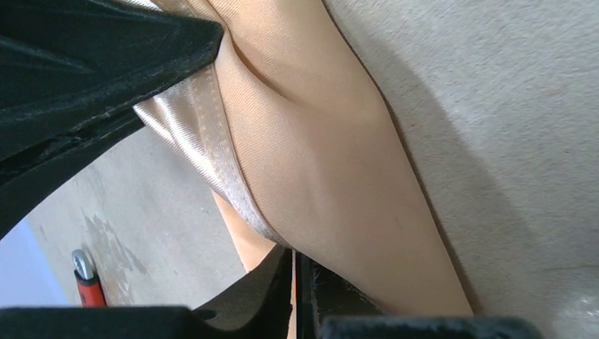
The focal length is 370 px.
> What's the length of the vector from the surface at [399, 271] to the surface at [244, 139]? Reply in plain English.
Best guess: 0.059 m.
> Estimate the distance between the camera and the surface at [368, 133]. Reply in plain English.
Approximately 0.109 m.
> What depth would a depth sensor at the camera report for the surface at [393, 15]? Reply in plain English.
Looks like 0.106 m.
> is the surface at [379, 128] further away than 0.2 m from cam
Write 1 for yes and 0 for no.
0
